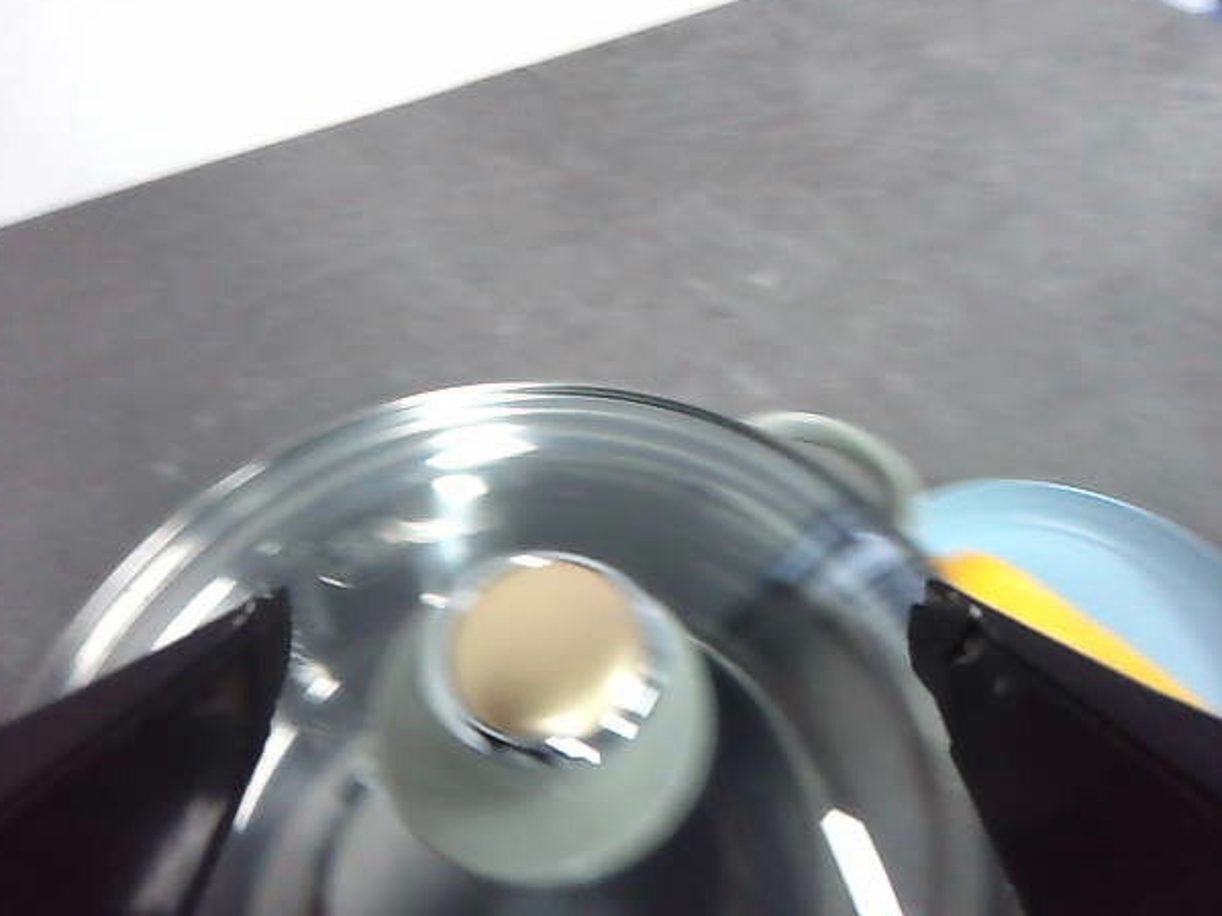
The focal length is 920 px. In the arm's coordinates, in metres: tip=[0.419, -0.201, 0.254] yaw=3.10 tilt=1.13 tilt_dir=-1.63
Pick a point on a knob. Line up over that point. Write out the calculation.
Knob: at (547, 649)
Where the gripper would land: (598, 792)
Error right in the image ~ -0.010 m
Error up in the image ~ 0.020 m
Image right, in the arm's axes = (cos(yaw), sin(yaw)) = (cos(3.10), sin(3.10)) = (-0.999, 0.042)
Image up, in the arm's axes = (-sin(yaw), cos(yaw)) = (-0.042, -0.999)
Move = error right * image right + error up * image up = -0.010 * (-0.999, 0.042) + 0.020 * (-0.042, -0.999) = (0.009, -0.020) m
Goal = tip + move = (0.419, -0.201) + (0.009, -0.020) = (0.428, -0.221) m
Distance to move = sqrt(0.009**2 + (-0.020)**2) = 0.022 m
Lined up to begin with (within 0.02 m)? 0.022 >= 0.02, so no
